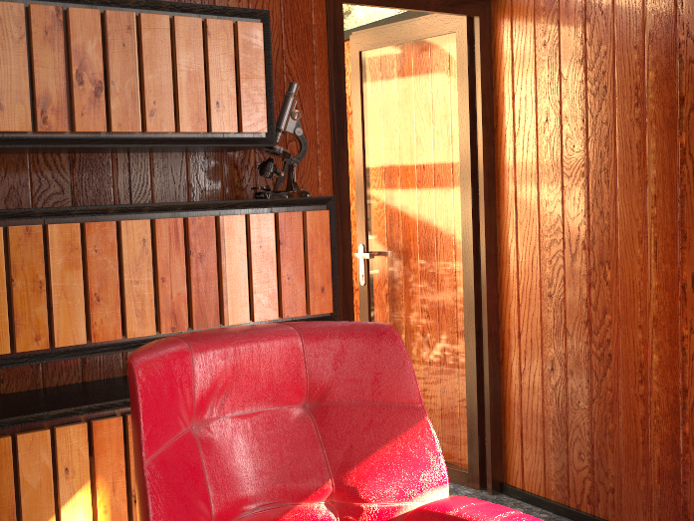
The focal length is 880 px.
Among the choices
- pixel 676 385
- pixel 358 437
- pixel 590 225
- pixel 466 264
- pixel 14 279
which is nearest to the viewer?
pixel 358 437

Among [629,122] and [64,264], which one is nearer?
[64,264]

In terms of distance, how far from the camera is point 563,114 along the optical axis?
312 centimetres

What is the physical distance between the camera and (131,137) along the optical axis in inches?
91.9

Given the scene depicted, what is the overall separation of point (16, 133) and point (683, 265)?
6.51 feet

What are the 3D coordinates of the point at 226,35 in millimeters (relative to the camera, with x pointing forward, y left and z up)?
(2438, 334, 624)

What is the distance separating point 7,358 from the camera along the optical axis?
7.16ft

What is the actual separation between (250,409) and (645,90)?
1.81 meters

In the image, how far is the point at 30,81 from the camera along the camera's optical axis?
218 centimetres

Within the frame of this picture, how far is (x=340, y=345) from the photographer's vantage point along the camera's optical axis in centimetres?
174

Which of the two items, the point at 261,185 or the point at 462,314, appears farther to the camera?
the point at 462,314

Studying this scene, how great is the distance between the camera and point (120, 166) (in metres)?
2.61

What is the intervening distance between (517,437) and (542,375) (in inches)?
11.8

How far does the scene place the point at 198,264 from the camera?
2423 millimetres

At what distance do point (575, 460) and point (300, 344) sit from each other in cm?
181

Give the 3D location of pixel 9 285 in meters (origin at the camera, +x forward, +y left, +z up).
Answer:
(2.18, 0.83, -0.06)

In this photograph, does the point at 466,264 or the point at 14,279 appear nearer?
the point at 14,279

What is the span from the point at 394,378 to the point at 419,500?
0.23 m

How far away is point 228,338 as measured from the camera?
1680 millimetres

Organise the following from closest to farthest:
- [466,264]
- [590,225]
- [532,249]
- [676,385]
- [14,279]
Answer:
[14,279]
[676,385]
[590,225]
[532,249]
[466,264]

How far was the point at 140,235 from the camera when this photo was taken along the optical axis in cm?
233

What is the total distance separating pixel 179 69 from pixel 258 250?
1.80ft

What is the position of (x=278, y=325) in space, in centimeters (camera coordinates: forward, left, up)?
(178, 14, -13)
